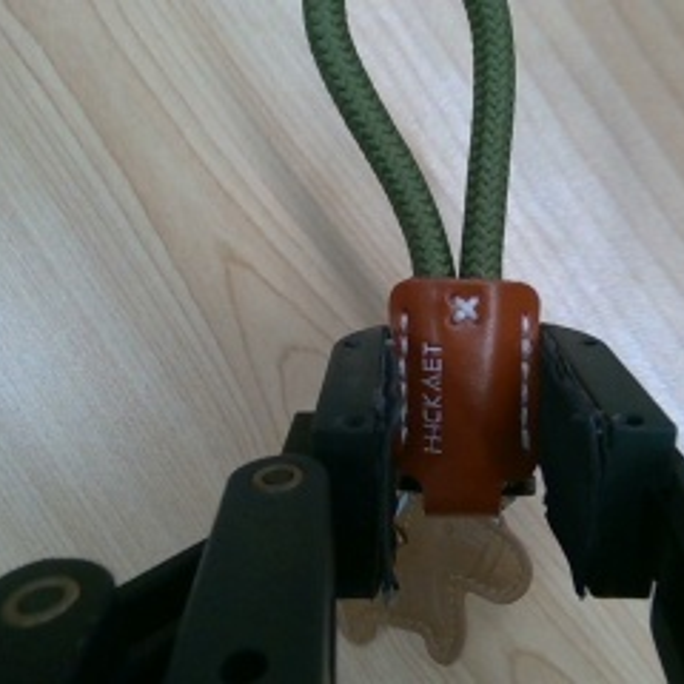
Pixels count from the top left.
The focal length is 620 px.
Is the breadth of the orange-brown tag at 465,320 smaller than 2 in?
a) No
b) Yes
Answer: b
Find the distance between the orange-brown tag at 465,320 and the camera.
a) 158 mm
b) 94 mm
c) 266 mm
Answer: b
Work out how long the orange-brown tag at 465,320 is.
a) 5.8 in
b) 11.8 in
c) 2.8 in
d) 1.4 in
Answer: d
